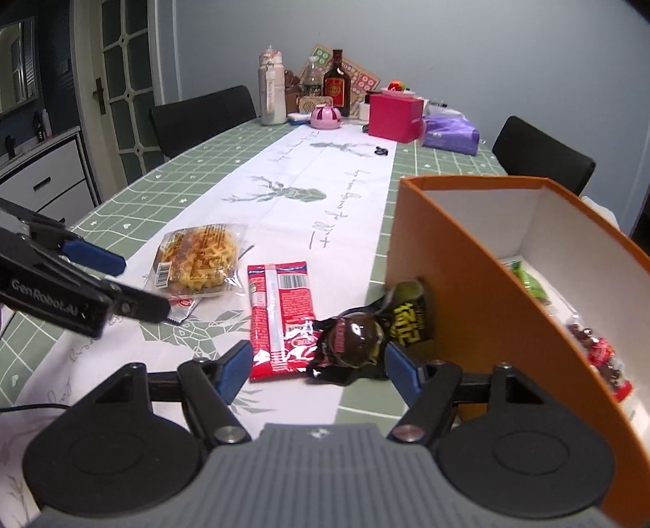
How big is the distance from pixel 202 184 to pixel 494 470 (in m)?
0.559

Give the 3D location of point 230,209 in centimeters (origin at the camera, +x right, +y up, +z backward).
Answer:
(-13.2, 9.4, -42.3)

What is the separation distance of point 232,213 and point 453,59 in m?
0.912

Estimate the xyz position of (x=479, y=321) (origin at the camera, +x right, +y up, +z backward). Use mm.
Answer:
(94, -28, -162)

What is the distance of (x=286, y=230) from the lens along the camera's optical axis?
379 mm

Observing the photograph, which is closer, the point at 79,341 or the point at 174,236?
the point at 79,341

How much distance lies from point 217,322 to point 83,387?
14.5cm

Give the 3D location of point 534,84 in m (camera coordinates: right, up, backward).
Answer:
(0.729, 0.649, -0.695)

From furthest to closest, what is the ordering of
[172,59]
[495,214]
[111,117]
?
[111,117], [172,59], [495,214]

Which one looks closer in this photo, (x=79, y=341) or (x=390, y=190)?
(x=79, y=341)

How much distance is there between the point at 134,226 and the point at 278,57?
0.673 meters

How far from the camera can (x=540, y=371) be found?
4.58 inches

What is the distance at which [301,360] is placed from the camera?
0.224 meters

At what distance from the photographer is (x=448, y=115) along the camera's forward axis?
0.663 meters

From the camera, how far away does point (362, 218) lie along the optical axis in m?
0.403

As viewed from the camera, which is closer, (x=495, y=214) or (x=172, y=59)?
(x=495, y=214)

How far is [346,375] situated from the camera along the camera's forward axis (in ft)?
0.702

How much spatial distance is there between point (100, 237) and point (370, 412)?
0.436 metres

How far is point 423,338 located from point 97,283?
0.695 ft

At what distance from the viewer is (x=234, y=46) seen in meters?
0.909

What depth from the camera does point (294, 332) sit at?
243 millimetres

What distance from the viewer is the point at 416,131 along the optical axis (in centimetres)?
73.2

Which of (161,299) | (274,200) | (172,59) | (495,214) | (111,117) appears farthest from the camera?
(111,117)
